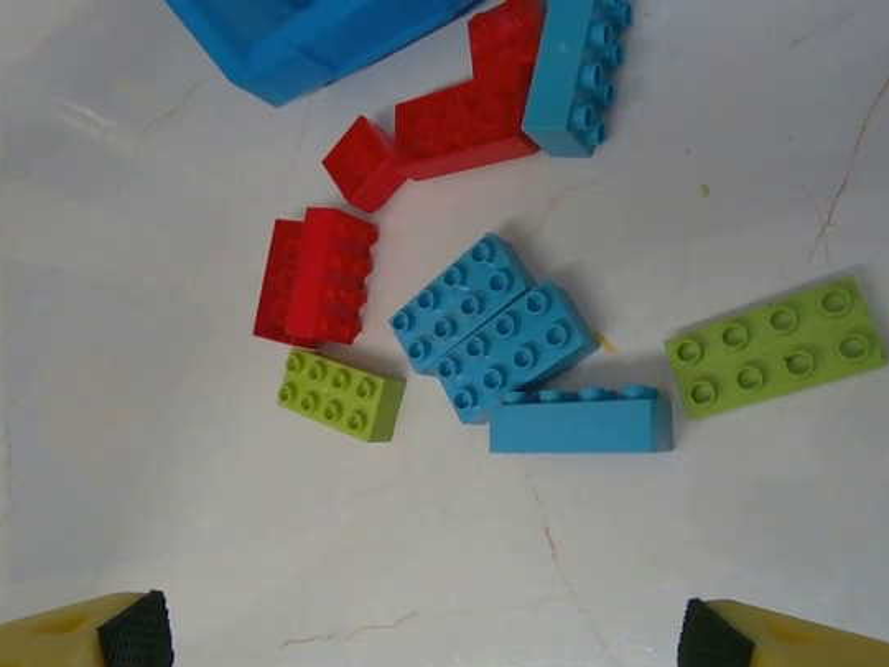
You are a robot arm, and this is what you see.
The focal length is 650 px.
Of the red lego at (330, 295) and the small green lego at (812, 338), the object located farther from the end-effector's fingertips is the red lego.
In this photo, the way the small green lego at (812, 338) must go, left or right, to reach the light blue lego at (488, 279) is left.
